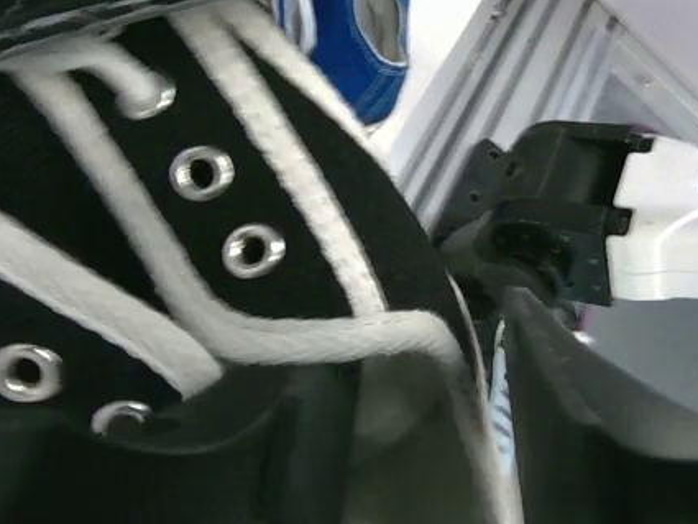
**Question:** From this vantage point, how far off is the surface at 283,317, in centimetres? Round it. Format: JSON
**Answer:** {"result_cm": 11}

**Question:** Is it the case that the surface at 168,13 is closer to the camera than the surface at 334,81? Format: JSON
**Answer:** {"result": true}

**Question:** nearer the camera? the surface at 455,439 or the surface at 291,184
Format: JSON
**Answer:** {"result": "surface at 291,184"}

**Question:** Determine whether the surface at 0,63 is positioned at a distance of less than 6.1 centimetres from the camera. Format: JSON
**Answer:** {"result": false}

